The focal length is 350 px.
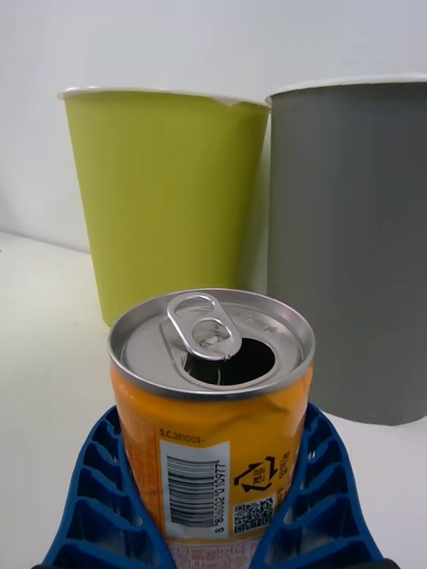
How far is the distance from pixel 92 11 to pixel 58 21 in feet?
0.190

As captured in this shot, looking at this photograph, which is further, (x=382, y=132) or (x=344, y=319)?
(x=344, y=319)

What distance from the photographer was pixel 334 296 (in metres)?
0.237

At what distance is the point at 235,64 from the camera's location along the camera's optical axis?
1.290 feet

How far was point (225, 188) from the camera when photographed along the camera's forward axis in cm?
31.3

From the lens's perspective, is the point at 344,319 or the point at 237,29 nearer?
the point at 344,319

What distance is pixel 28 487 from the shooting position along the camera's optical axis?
20.5 centimetres

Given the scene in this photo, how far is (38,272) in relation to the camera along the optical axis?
53.1 cm

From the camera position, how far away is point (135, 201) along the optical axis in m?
0.302

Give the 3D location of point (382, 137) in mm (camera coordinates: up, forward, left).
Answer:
(80, 185, -92)

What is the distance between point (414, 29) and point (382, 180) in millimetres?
230

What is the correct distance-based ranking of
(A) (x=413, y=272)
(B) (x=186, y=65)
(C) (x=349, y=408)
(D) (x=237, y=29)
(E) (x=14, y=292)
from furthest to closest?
(E) (x=14, y=292)
(B) (x=186, y=65)
(D) (x=237, y=29)
(C) (x=349, y=408)
(A) (x=413, y=272)

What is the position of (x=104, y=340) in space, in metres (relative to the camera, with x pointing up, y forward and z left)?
(-0.055, 0.361, 0.109)

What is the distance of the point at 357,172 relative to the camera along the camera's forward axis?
0.655 ft

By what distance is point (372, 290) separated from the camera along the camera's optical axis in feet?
0.732

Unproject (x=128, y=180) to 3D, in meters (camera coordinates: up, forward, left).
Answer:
(0.090, 0.294, 0.068)

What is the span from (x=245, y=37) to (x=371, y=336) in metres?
0.347

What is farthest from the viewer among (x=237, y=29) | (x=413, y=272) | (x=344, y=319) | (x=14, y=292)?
(x=14, y=292)

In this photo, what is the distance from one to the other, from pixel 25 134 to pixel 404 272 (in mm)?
609

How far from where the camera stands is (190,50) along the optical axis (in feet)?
1.341

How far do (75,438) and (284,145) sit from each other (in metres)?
0.249

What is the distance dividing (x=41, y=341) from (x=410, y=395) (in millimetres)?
334
